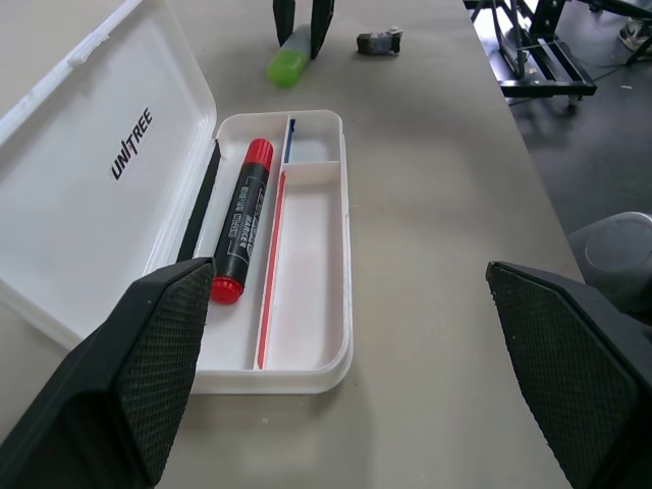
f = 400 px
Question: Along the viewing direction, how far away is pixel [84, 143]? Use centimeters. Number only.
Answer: 13.9

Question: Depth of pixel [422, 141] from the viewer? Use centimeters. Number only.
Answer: 24.4

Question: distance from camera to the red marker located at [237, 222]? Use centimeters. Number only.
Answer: 18.4

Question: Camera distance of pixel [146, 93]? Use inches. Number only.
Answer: 7.2

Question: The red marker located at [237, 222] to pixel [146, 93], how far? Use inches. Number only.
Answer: 2.8

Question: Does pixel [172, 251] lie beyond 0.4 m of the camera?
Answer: nope

